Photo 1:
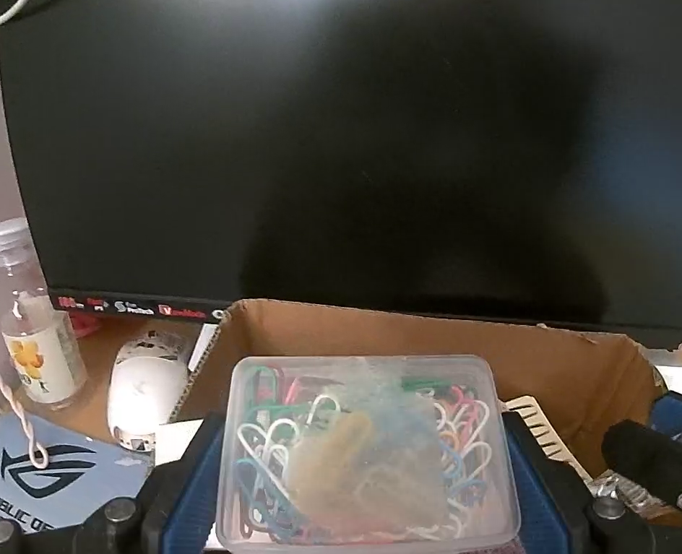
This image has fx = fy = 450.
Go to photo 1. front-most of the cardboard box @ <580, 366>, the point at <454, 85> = the point at <454, 85>
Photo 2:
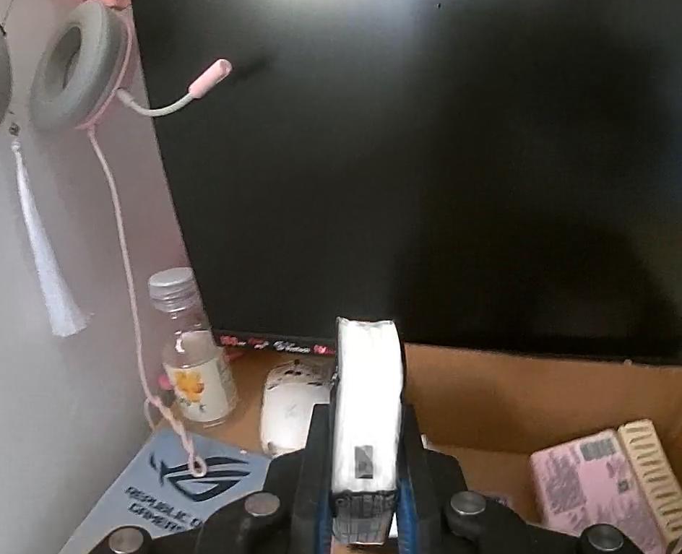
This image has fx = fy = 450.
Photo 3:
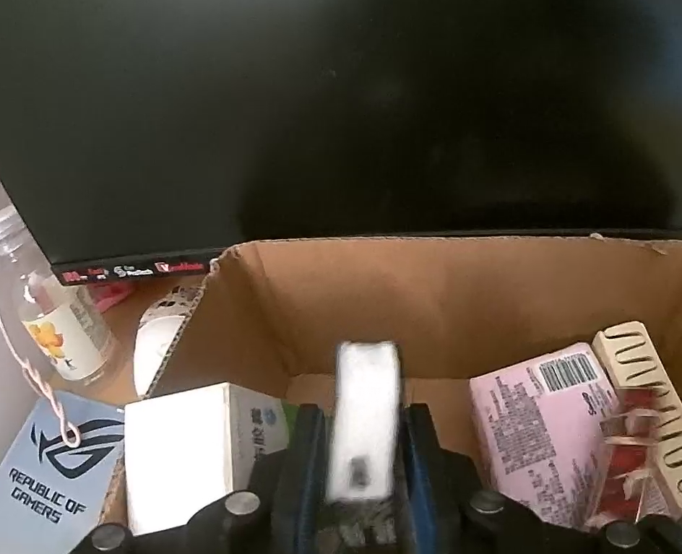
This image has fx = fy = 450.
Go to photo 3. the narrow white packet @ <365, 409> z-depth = 10.1 centimetres
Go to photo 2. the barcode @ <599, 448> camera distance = 24.9 centimetres
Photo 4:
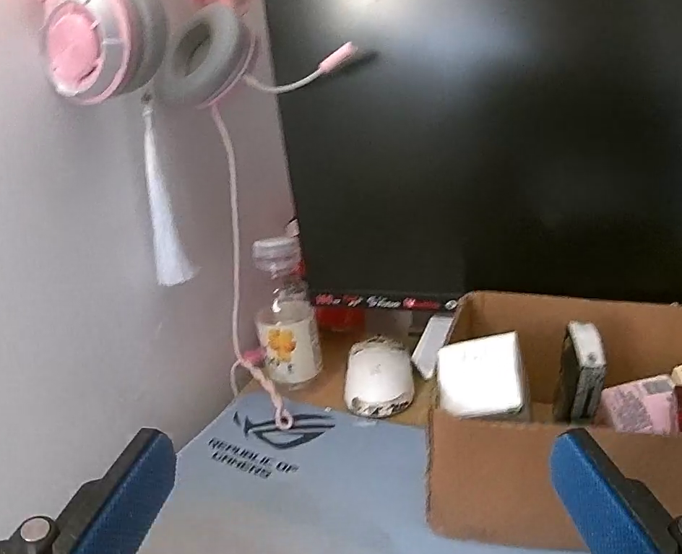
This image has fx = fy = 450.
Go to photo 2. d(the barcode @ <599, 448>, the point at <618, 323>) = 8.6 centimetres
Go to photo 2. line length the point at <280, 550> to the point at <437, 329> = 22.9 centimetres
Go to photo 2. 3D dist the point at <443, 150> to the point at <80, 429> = 35.5 centimetres
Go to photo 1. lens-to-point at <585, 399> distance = 24.8 centimetres
